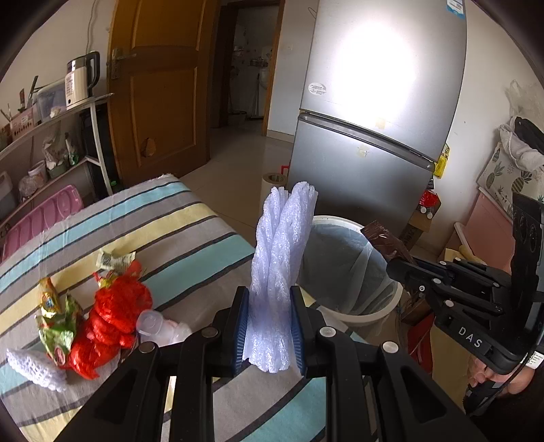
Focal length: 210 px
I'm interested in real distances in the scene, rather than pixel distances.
> The point at (368,139) to the point at (240,345), how far?
About 648 millimetres
> Is the point at (156,396) further back in the scene than the point at (240,345)? Write 1 for yes and 0 for no.
0
> What is the direct line distance between the point at (437,299) and the point at (156,396)?
About 160 millimetres
> What distance is the point at (290,275) from the camera at?
About 109 millimetres
> Relative to the camera, is the point at (319,84) nearer than the point at (185,153)? Write 1 for yes and 0 for no.
1
> i need the depth for the point at (437,299)
About 102 millimetres
> Report the depth value at the point at (368,139).
About 532 millimetres
> If you stretched a string from the point at (185,153) straight to the point at (290,275), how long would it be?
About 1510 millimetres
